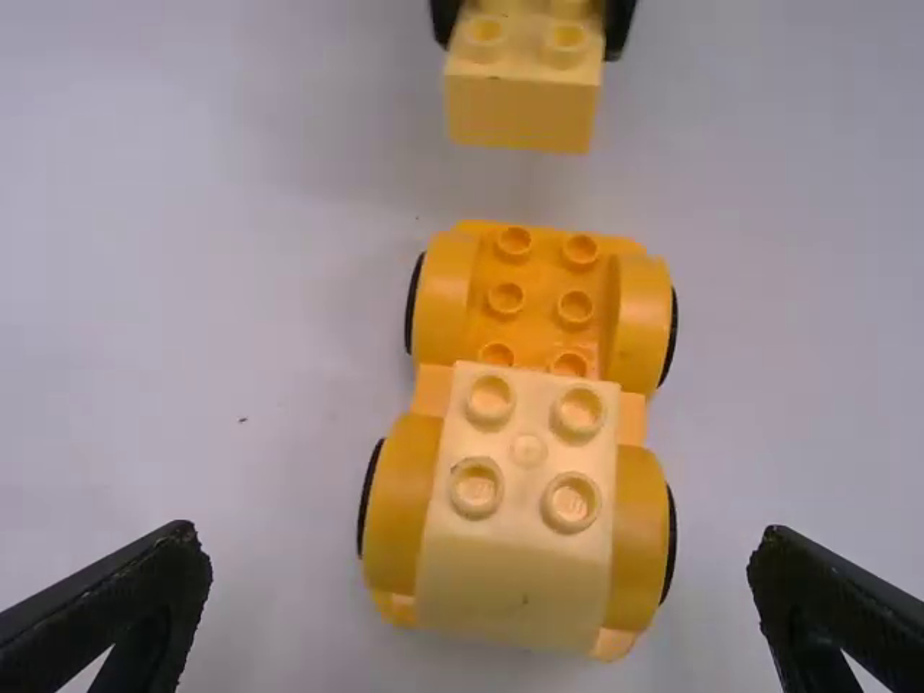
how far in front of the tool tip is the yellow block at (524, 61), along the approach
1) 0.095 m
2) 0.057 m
2) 0.057 m
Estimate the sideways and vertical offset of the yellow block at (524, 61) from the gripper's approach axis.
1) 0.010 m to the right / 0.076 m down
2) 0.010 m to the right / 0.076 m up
2) 0.010 m to the right / 0.076 m up
